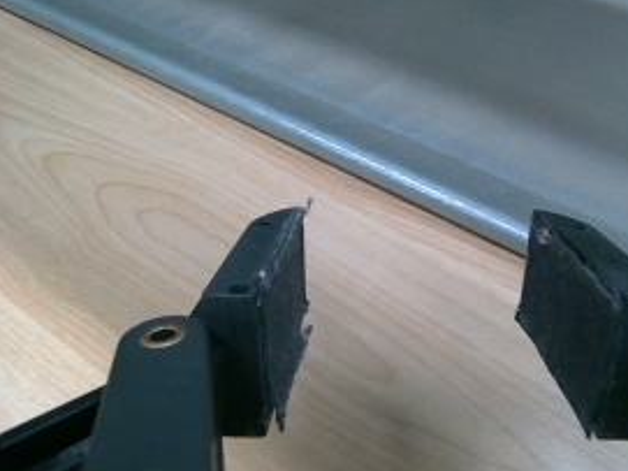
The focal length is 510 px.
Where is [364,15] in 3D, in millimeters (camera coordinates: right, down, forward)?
(28, -121, 274)

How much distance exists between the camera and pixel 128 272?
0.546 ft

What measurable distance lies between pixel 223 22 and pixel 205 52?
0.099 ft

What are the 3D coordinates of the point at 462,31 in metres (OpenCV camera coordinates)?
(0.079, -0.109, 0.261)

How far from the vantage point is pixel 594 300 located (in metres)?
0.074

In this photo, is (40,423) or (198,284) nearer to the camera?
(40,423)

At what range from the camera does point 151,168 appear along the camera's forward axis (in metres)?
0.198

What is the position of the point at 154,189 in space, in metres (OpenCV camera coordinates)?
(-0.057, -0.017, 0.191)

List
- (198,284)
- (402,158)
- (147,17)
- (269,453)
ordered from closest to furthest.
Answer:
(269,453)
(198,284)
(402,158)
(147,17)

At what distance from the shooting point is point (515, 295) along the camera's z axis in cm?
15.4

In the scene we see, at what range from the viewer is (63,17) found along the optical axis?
0.893 ft

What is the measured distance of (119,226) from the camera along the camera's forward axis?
0.179 m

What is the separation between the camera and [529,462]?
4.80 inches

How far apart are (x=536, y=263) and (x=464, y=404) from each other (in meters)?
0.052

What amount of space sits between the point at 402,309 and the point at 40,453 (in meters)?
0.105

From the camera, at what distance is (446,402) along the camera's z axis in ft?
0.438

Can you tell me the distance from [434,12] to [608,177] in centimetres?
14.3

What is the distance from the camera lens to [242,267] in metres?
0.082

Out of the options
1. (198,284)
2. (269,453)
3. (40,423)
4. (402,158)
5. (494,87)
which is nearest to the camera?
(40,423)

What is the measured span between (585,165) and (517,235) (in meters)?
0.054

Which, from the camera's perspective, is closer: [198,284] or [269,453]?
[269,453]

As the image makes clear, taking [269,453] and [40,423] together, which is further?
[269,453]

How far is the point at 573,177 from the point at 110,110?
192 mm
